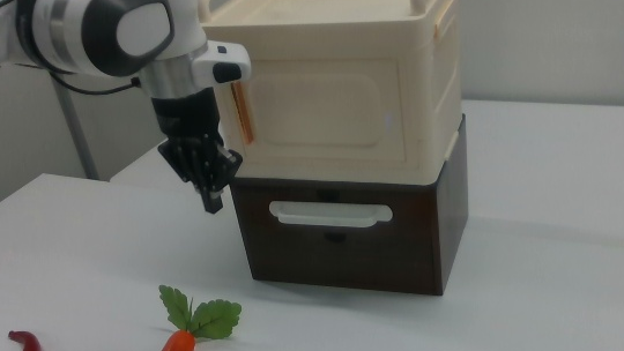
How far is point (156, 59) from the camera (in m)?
0.792
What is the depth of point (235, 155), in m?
0.879
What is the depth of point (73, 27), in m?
0.686
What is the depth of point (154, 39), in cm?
72.7
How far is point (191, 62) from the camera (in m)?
0.801
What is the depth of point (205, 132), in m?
0.857
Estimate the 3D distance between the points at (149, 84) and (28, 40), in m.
0.136
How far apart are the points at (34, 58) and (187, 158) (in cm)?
22.1
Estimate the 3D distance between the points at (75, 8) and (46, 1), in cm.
4.5
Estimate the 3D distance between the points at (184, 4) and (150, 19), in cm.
6.6
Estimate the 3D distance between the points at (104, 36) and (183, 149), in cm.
22.3
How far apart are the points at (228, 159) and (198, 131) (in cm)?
5.1
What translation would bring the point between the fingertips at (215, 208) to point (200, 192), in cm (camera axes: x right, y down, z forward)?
-1.6, -2.0, -2.2
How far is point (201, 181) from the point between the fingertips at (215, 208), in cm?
4.6
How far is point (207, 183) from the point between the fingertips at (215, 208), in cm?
5.5
